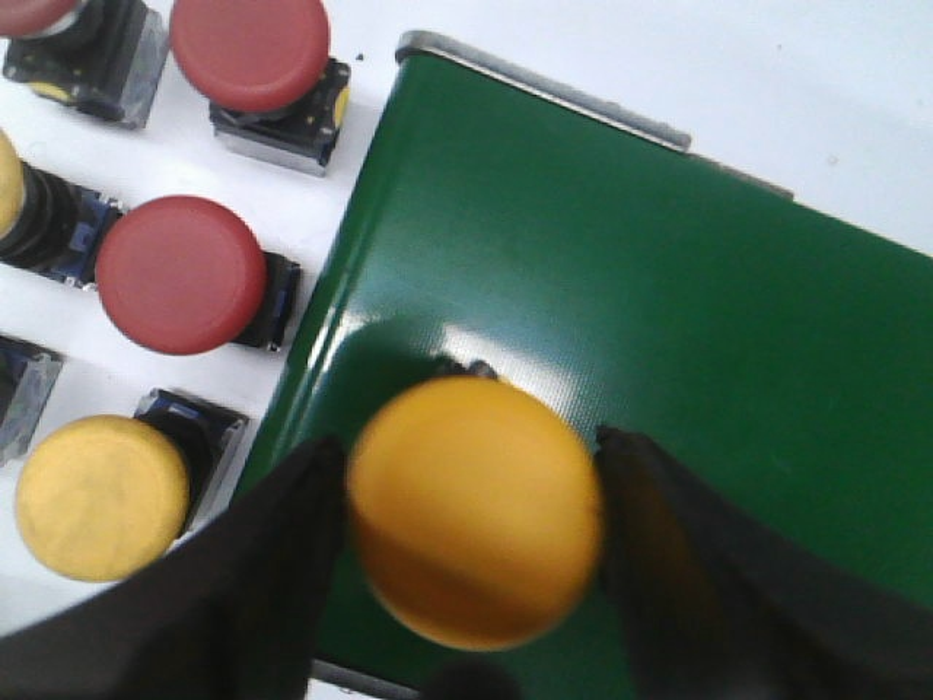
Q: Can I get the width of the red button located at [180, 263]? No need to be exact.
A: 4 centimeters
Q: Checking: how far is the yellow button located at [102, 495] from my camera right now? No need to be exact.
A: 17 centimeters
Q: Estimate the distance from the camera to the red button located at [180, 263]. No need to be exact.
A: 17 centimeters
